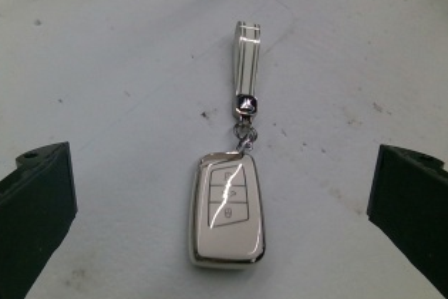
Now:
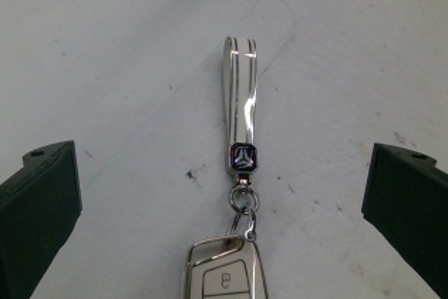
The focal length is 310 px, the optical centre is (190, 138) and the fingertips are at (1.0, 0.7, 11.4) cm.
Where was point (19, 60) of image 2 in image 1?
[79, 30]
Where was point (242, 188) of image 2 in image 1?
[244, 124]
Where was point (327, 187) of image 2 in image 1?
[314, 135]
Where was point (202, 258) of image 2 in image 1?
[210, 163]
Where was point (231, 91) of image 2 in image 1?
[239, 58]
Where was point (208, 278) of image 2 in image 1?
[214, 174]
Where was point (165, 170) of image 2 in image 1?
[185, 110]
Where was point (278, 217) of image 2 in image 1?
[272, 150]
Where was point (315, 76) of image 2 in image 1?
[308, 58]
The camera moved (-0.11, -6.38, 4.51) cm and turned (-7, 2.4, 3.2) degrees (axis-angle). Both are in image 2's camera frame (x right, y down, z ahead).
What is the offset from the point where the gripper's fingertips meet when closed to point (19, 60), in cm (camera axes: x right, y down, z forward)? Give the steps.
Same point in image 1: (79, 30)
Lens distortion: small
With the camera's turn undone = (79, 30) rotated by (7, -2.4, -3.2) degrees = (50, -10)
Disparity in y = -10 - 60 = -70 px
Pixels from centre = -10 - 138 = -148 px
Depth = (focal length · move down - pixels from centre · move ahead) / disparity = (310 · (-6.38) - (-148) · 4.51) / (-70) = (-1977.8 - (-667.48)) / (-70) = -1310.32 / (-70) = 18.7 cm
Right of the camera ≈ -10.5 cm
Down from the camera ≈ -4.7 cm
Offset = (right, down, depth) - fingertips = (-10.5, -4.7, 18.7) - (1.0, 0.7, 11.4) = (-11.5, -5.4, 7.3) cm
Would the fingertips close on that exact spot? no
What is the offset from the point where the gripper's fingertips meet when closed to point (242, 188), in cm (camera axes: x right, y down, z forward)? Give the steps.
Same point in image 1: (244, 124)
Lens distortion: small
With the camera's turn undone = (244, 124) rotated by (7, -2.4, -3.2) degrees = (229, 83)
Disparity in y = 83 - 188 = -105 px
Pixels from centre = 83 - 138 = -55 px
Depth = (focal length · move down - pixels from centre · move ahead) / disparity = (310 · (-6.38) - (-55) · 4.51) / (-105) = (-1977.8 - (-248.05)) / (-105) = -1729.75 / (-105) = 16.5 cm
Right of the camera = (x - centre x) · depth / focal length = (242 - 190) · 16.5 / 310 = 2.8 cm
Down from the camera = (y - centre y) · depth / focal length = (188 - 138) · 16.5 / 310 = 2.7 cm
Offset = (right, down, depth) - fingertips = (2.8, 2.7, 16.5) - (1.0, 0.7, 11.4) = (1.8, 2.0, 5.1) cm
Would the fingertips close on that exact spot? no
